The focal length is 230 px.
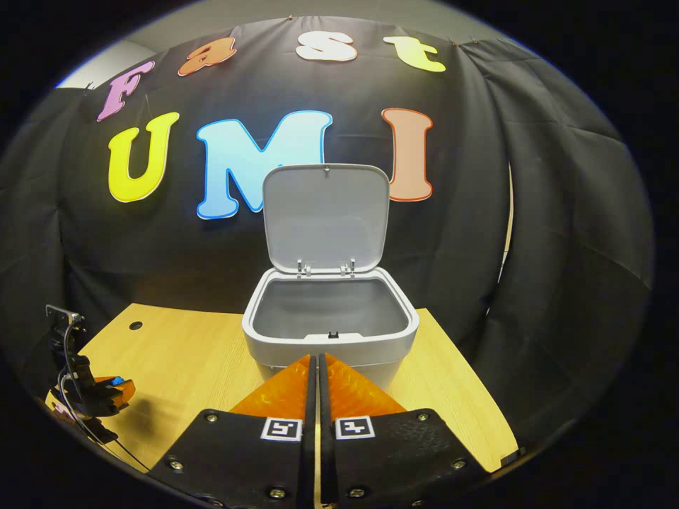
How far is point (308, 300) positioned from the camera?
0.394 metres

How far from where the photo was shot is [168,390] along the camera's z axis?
0.989 feet

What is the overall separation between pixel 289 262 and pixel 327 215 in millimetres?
109

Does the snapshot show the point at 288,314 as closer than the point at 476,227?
Yes

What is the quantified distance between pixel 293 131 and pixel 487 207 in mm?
590

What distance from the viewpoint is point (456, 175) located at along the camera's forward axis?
56.5 cm

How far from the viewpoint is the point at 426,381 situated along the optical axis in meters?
0.390

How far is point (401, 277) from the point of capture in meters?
0.653

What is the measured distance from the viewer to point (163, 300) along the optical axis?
0.582 m

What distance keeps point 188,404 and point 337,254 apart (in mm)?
468

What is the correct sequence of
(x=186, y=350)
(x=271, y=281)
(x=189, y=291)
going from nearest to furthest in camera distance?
(x=271, y=281)
(x=186, y=350)
(x=189, y=291)

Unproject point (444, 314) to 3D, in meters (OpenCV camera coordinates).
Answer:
(0.365, 0.226, 0.694)

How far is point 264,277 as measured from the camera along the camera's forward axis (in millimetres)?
340

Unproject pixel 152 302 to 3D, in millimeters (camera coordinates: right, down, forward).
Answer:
(-651, 188, 577)

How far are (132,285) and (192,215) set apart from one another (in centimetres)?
41.6

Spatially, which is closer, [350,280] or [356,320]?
[350,280]

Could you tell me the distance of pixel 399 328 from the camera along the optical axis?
0.274 m
